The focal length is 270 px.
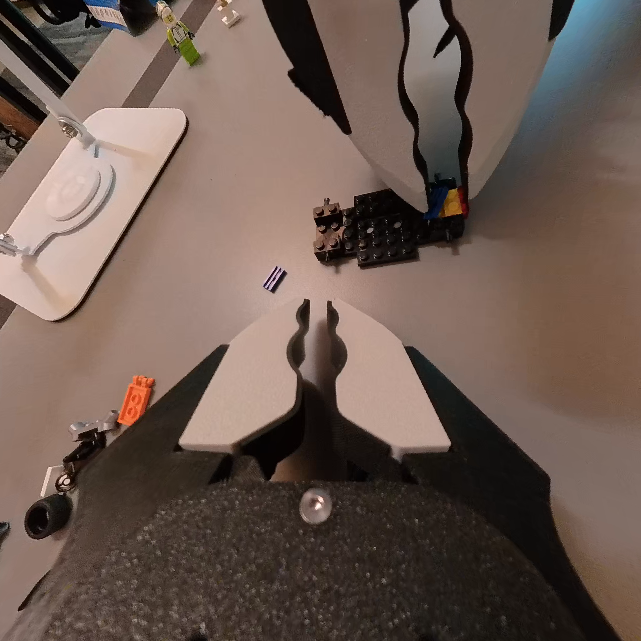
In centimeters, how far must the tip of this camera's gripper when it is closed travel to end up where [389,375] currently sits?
7.0

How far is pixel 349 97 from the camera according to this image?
4.09 inches

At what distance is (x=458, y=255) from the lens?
0.143 metres

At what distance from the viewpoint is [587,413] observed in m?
0.108

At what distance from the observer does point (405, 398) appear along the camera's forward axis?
7.6cm

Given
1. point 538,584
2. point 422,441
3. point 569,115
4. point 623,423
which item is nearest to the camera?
point 538,584

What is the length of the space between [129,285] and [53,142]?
0.917 feet

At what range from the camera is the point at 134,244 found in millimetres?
224

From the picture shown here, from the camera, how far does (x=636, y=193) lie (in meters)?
0.127

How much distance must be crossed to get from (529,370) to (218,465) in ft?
0.425

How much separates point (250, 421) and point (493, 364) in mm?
112

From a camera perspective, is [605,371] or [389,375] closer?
[389,375]

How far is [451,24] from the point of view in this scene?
9.0cm

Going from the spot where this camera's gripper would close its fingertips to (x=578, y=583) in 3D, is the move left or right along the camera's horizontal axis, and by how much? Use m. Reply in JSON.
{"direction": "right", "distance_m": 0.044}

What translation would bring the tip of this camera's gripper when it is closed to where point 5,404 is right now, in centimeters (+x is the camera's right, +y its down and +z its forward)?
(-24.4, 7.5, 6.6)

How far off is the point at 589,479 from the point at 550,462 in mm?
12

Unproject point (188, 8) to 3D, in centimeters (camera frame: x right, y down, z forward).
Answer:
(-16.2, -38.3, 33.0)

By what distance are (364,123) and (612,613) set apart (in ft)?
0.646

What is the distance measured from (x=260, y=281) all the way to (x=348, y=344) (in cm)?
10.0

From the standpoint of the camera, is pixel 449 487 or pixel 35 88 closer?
pixel 449 487

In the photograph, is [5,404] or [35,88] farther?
[35,88]

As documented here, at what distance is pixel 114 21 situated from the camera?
0.370 metres

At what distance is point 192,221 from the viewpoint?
0.212 m

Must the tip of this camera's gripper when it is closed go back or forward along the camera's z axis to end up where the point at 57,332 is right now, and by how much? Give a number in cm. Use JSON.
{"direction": "forward", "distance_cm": 7.4}

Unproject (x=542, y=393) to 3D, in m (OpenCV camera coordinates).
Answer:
(0.094, 0.031, 0.114)

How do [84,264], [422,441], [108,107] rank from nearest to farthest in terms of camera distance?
[422,441] < [84,264] < [108,107]

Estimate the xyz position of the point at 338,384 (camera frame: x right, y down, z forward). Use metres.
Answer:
(0.005, 0.019, 0.080)
